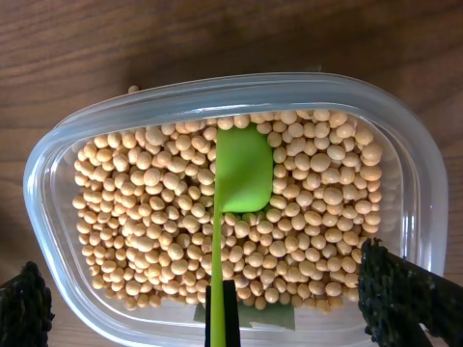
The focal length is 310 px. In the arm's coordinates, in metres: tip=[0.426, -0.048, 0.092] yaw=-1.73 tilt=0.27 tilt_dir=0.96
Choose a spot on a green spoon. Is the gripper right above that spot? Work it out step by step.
Green spoon: at (243, 191)
Spot straight below the gripper: (219, 215)
Offset right in the picture ≈ 0.011 m
Offset up in the picture ≈ 0.014 m
Picture right, in the arm's axes = (cos(yaw), sin(yaw)) = (cos(-1.73), sin(-1.73)) = (-0.159, -0.987)
Picture up, in the arm's axes = (-sin(yaw), cos(yaw)) = (0.987, -0.159)
Move = offset right × picture right + offset up × picture up = 0.011 × (-0.159, -0.987) + 0.014 × (0.987, -0.159) = (0.012, -0.013) m
Goal = tip + move = (0.426, -0.048) + (0.012, -0.013) = (0.438, -0.061) m
Length of the move = √(0.012² + (-0.013)²) = 0.018 m
Lined up (within 0.02 m)? 0.018 < 0.02, so yes
